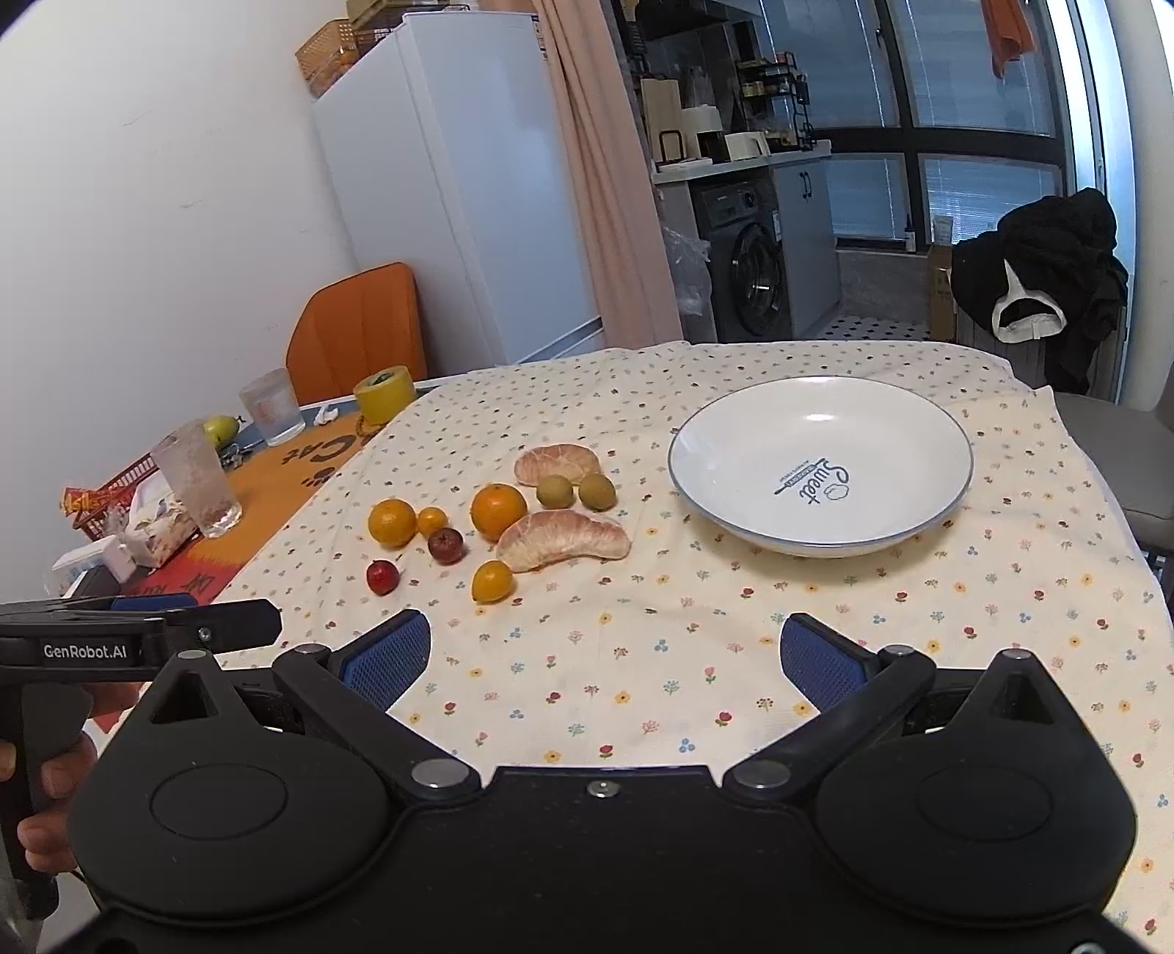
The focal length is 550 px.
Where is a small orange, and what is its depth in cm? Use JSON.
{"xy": [499, 505], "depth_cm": 38.2}
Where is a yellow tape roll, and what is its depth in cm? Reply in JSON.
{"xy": [381, 395], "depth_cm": 65.5}
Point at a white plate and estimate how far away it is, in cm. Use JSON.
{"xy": [800, 465], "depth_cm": 37.9}
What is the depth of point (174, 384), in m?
1.034
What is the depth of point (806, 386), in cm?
41.4
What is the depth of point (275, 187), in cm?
110.7
